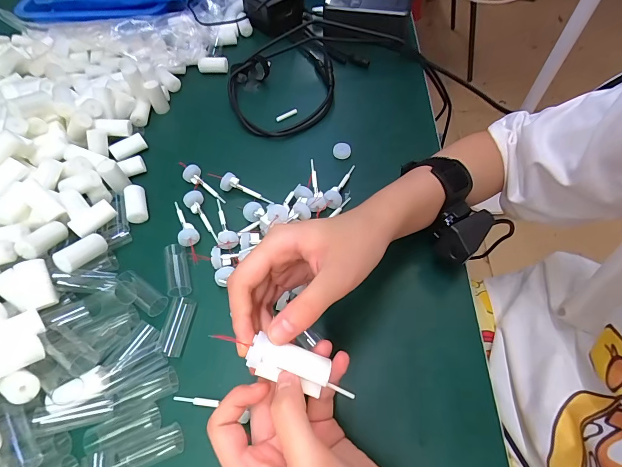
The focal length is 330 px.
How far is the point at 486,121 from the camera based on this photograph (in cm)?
164.2

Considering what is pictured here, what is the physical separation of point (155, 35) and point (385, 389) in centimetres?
53.8

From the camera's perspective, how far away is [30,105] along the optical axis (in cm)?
37.2

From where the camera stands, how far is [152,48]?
19.30 inches

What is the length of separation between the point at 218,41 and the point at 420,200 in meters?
0.45

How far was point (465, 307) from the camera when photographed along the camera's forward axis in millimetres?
298

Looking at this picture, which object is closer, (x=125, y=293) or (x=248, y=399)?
(x=248, y=399)

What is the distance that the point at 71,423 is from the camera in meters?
0.25

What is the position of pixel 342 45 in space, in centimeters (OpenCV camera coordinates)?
(4.7, -27.9, 49.7)

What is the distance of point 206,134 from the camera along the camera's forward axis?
0.49 m

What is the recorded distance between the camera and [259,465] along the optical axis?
0.600ft

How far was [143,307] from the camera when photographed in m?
0.31

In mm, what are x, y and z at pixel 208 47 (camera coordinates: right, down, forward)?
(-153, -278, 498)

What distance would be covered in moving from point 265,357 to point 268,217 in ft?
0.56

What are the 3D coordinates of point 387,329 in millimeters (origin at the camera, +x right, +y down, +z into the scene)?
(67, 84, 292)

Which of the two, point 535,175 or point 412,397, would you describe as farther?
point 535,175

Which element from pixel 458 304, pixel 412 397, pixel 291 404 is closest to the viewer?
pixel 291 404

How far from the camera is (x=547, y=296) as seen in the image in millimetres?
420

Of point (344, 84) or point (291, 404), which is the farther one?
point (344, 84)

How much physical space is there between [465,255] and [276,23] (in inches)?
19.10

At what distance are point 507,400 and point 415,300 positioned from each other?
0.747 feet

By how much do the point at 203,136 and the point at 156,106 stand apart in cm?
7.0

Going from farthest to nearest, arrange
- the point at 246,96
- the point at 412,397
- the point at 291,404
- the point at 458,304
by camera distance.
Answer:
the point at 246,96
the point at 458,304
the point at 412,397
the point at 291,404
